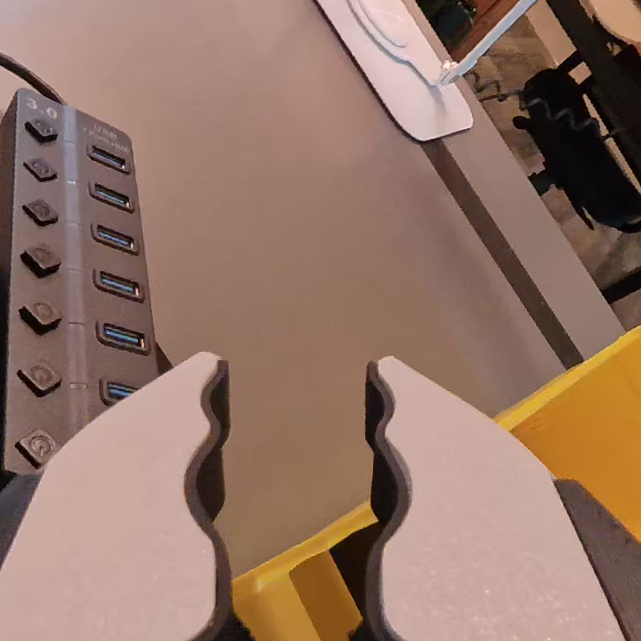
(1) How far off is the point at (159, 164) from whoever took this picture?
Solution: 32.5 centimetres.
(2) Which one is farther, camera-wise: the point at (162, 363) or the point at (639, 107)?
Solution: The point at (639, 107).
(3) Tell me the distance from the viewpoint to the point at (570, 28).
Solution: 173.4 centimetres.
